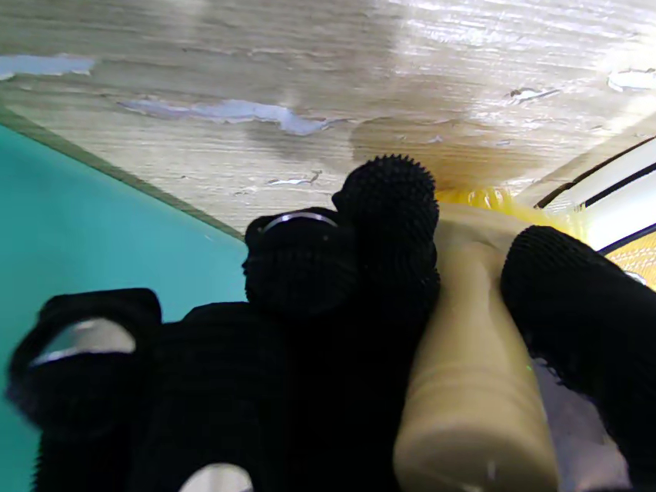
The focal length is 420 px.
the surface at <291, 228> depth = 7 centimeters.
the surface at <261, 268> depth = 6 centimeters.
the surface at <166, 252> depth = 15 centimeters.
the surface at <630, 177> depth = 17 centimeters.
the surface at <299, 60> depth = 10 centimeters.
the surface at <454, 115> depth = 13 centimeters.
